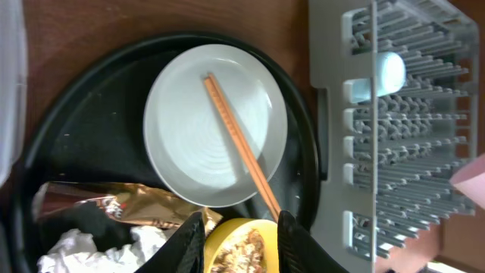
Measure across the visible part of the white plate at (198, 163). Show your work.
True size ~ 18.5 cm
Edges: (215, 45), (215, 206)
Apparent size = 206 - 45 = 161 px
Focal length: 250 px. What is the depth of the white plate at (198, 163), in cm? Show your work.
Depth = focal length * true size / apparent size = 250 * 18.5 / 161 = 28.7 cm
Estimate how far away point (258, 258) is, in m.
0.32
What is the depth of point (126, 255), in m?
0.23
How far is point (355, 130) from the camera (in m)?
0.35
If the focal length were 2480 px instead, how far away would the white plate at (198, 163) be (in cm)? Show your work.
Depth = focal length * true size / apparent size = 2480 * 18.5 / 161 = 285.0 cm
